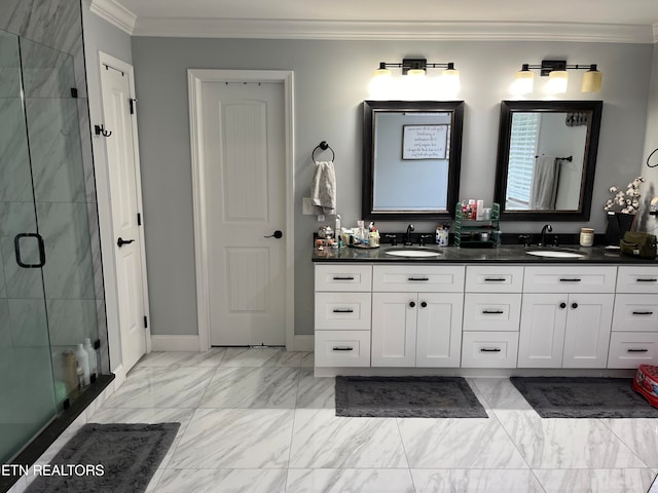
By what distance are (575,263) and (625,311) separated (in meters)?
0.50

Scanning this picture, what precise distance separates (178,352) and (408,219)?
6.77ft

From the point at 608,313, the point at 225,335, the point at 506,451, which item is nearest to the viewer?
the point at 506,451

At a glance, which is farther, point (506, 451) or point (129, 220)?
point (129, 220)

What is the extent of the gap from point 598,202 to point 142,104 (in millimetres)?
3470

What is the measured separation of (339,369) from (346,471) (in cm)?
101

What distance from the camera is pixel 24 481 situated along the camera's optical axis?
220 cm

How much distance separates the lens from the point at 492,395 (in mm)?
3104

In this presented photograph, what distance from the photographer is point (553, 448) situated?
2.55 meters

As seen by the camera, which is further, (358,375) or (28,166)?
(358,375)

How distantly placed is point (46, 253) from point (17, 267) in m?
0.20

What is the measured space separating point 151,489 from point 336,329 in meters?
1.46

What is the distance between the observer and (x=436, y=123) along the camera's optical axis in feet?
11.4

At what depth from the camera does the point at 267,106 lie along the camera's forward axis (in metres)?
3.52

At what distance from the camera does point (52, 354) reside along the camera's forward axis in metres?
2.68

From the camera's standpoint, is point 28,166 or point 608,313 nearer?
point 28,166

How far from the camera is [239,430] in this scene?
2.70 metres

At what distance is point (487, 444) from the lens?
8.47 ft

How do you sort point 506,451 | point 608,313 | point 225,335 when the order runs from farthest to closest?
point 225,335 → point 608,313 → point 506,451

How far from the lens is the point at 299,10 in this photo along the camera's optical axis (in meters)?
3.10

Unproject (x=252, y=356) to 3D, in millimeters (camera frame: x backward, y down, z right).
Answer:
(-3693, 853, -591)

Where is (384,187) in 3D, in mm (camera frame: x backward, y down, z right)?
(-3574, -442, 411)

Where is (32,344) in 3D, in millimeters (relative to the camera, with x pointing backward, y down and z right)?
(-2570, 528, -1594)
